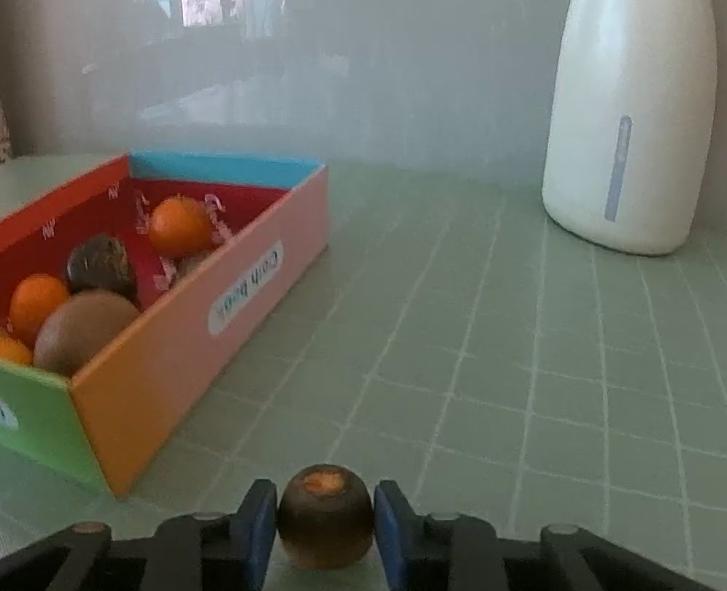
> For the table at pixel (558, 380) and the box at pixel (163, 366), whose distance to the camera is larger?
the table
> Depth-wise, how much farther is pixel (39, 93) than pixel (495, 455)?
17.3in
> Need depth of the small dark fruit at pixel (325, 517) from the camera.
4.8in
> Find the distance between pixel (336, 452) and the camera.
8.2in
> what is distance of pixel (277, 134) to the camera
22.5in
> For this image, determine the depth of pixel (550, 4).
16.6in
